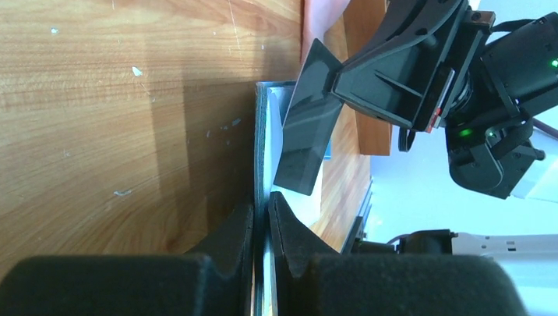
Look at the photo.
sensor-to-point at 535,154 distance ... 0.314 meters.
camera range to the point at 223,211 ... 0.165 meters.
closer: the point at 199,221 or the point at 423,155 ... The point at 199,221.
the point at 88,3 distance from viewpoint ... 0.090 meters.
